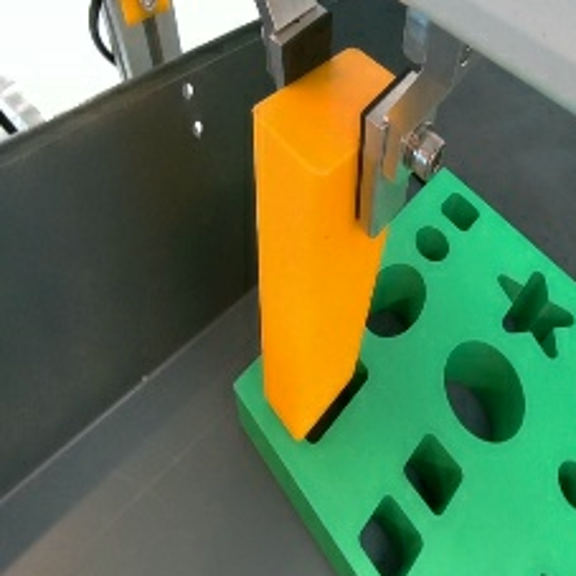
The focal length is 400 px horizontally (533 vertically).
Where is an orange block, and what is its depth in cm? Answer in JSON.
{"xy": [318, 267], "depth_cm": 13.6}
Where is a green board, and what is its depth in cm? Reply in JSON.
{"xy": [493, 422], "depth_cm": 28.9}
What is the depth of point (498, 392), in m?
0.28
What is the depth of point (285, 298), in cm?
15.2
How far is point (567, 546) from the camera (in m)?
0.22
